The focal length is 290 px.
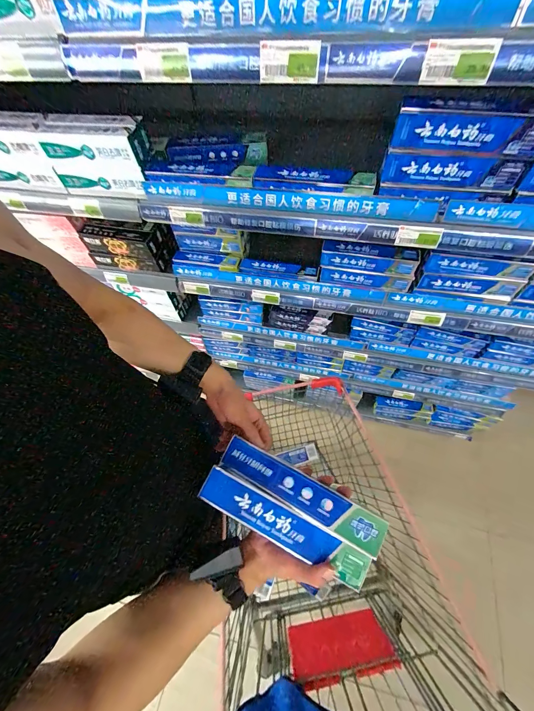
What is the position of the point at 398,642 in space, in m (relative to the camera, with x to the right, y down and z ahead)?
(0.289, 0.630, 0.631)

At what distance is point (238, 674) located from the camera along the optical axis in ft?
2.02

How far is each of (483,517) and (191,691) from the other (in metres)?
1.29

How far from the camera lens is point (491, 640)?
947mm

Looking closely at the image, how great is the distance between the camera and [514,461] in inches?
49.50

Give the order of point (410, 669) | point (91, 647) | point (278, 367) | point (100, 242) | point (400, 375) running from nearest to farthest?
point (91, 647) < point (410, 669) < point (100, 242) < point (400, 375) < point (278, 367)

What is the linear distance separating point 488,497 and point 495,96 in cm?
144.2

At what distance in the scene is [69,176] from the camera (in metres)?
0.61

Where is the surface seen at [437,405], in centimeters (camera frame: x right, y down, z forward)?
(69.7, 20.6, 117.8)

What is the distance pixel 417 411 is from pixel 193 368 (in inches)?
41.87

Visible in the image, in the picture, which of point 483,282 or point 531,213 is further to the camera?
point 483,282

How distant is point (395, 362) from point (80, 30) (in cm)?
101.1

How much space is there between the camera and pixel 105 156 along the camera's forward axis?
1.834 feet

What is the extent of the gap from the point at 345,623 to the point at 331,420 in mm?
541

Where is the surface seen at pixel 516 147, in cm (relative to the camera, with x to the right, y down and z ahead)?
(36.8, -30.8, 42.6)

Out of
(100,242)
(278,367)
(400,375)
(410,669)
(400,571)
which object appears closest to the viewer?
(410,669)

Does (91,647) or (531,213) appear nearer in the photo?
(91,647)

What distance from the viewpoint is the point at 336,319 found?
0.90 metres

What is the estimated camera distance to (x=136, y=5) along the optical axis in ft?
1.23

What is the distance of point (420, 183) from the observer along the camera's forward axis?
1.648 ft

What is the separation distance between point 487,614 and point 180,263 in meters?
1.54

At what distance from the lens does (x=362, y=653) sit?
2.038 feet

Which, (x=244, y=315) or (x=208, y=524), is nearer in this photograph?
(x=208, y=524)
